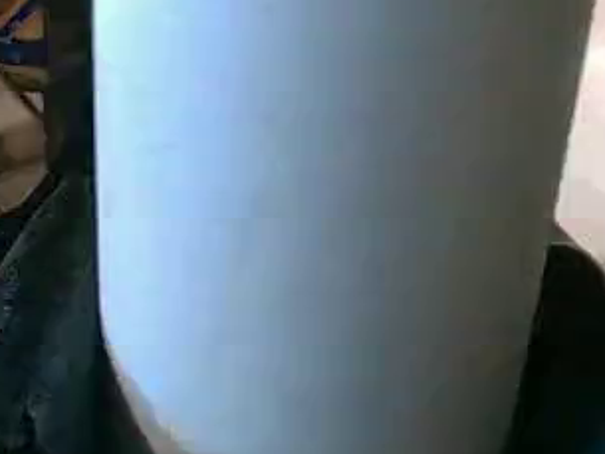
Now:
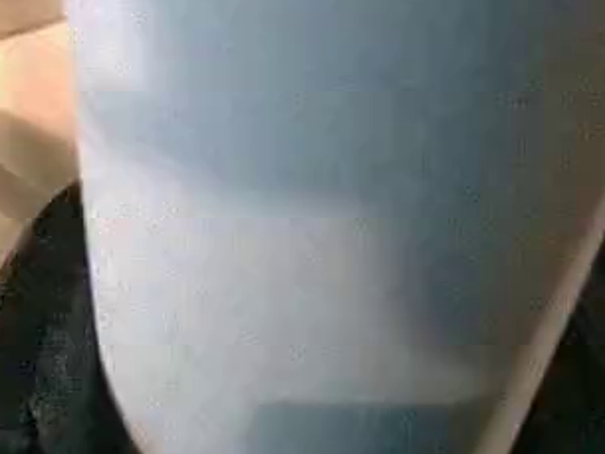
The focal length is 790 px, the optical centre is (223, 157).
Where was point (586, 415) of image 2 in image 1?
on the gripper
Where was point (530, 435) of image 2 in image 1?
on the gripper
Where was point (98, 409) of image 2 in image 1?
on the gripper
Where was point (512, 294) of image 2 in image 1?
on the gripper
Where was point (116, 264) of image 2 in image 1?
on the gripper
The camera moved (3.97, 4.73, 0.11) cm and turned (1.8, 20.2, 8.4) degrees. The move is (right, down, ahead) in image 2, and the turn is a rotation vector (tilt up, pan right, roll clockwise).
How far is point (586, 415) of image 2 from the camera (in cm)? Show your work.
Same point in image 1: it moves with the camera, so can't triangulate
Depth ≈ 6.8 cm
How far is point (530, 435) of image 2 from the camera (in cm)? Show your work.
Same point in image 1: it moves with the camera, so can't triangulate
Depth ≈ 7.4 cm
